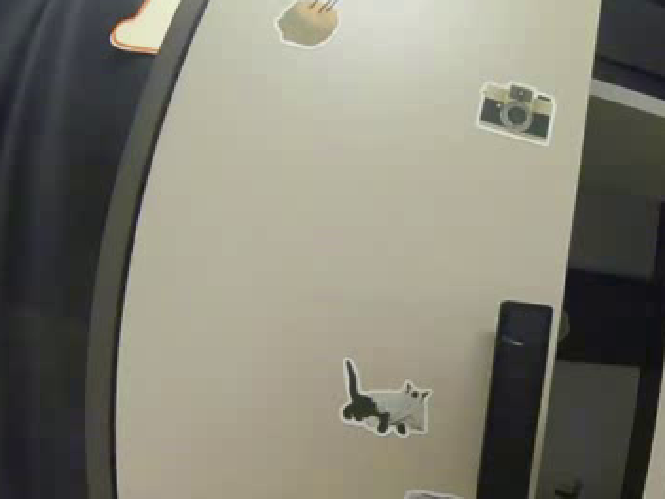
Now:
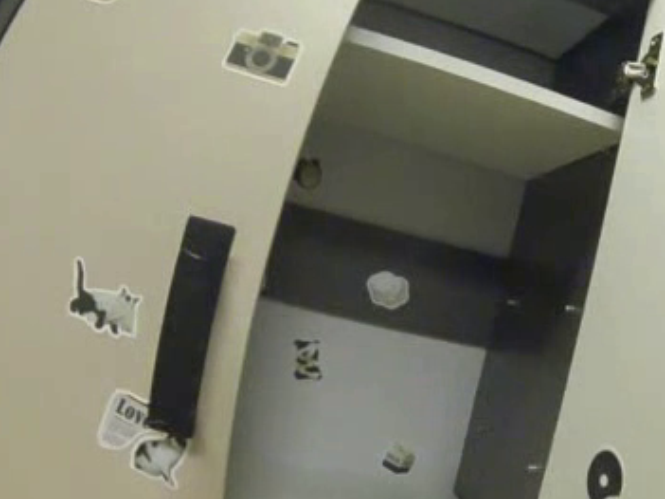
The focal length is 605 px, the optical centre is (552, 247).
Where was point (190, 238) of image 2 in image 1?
[507, 324]
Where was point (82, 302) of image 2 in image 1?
[359, 407]
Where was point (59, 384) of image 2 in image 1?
[330, 495]
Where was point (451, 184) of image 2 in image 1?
[591, 211]
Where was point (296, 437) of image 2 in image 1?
hidden
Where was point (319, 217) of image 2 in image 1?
hidden
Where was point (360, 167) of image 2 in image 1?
hidden
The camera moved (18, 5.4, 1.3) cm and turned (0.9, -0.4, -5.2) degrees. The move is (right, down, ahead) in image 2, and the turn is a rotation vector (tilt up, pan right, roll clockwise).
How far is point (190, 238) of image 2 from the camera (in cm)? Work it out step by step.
In image 1: (507, 324)
Lens distortion: too large to triangulate
Depth ≈ 30.0 cm
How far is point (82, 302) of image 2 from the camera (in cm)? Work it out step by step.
In image 1: (359, 407)
Lens distortion: too large to triangulate
Depth ≈ 29.4 cm
